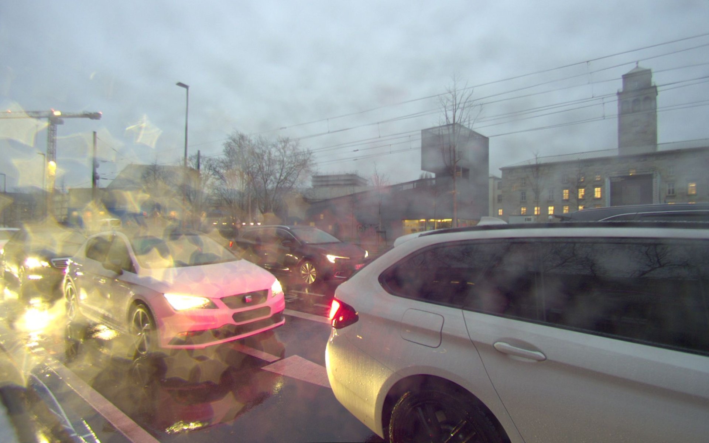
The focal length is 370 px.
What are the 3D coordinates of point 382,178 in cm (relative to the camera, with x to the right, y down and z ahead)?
(237, -284, 2609)

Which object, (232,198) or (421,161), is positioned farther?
(232,198)

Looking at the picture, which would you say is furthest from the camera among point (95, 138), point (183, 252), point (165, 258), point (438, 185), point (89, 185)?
point (438, 185)

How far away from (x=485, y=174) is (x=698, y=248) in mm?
50065

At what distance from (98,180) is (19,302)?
29.6 meters

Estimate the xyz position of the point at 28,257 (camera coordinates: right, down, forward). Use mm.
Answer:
(-7633, 854, 8770)

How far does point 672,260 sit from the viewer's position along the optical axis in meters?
1.54

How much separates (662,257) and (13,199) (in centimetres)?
6633

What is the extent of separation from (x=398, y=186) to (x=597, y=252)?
46457mm

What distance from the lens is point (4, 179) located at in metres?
51.3

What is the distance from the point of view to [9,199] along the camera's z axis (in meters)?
48.9

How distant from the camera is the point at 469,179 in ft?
147

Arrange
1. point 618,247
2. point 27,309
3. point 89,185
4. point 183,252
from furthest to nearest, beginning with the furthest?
1. point 89,185
2. point 27,309
3. point 183,252
4. point 618,247

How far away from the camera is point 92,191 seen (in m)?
29.9

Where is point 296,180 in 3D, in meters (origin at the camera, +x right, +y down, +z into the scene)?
(-11.07, -8.15, 77.35)

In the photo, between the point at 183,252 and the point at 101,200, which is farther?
the point at 101,200

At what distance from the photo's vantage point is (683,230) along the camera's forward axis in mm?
1497

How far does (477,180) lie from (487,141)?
20.9ft

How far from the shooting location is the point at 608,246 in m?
1.72

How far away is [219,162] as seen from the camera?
62965 mm

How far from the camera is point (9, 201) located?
48.8 meters

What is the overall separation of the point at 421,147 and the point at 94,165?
34.4 meters

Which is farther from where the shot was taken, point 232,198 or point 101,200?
point 232,198
